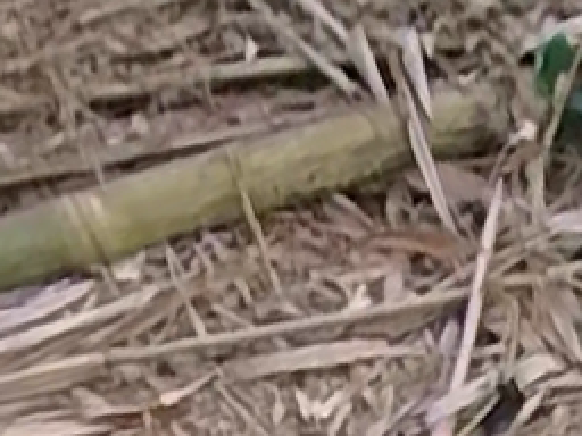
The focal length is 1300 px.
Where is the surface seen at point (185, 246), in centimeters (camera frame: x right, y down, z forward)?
(-8.7, 2.3, 108.8)

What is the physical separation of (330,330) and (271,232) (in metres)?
0.13

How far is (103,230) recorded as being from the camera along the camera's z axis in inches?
41.97

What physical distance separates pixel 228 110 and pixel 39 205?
18.5 cm

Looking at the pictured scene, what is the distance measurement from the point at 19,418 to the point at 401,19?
479 millimetres

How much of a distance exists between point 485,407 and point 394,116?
0.915ft

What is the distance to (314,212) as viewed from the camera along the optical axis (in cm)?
113.0

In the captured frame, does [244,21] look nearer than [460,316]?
No

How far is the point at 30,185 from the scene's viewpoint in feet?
3.53

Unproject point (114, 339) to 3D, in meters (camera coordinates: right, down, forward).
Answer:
(-0.136, 0.094, 1.025)

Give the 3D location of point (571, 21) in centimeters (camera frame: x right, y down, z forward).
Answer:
(24.5, -17.2, 112.4)

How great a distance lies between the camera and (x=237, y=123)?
1116mm

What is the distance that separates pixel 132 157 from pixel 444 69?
0.28m

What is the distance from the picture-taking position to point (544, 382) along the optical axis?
98.6 centimetres

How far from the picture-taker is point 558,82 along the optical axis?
110.4 cm

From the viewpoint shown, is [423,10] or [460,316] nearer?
[460,316]

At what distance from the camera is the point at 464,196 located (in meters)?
1.11

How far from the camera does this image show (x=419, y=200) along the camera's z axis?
1098 millimetres

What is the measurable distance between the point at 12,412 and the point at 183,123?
0.975 feet

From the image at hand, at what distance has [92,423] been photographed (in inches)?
38.21
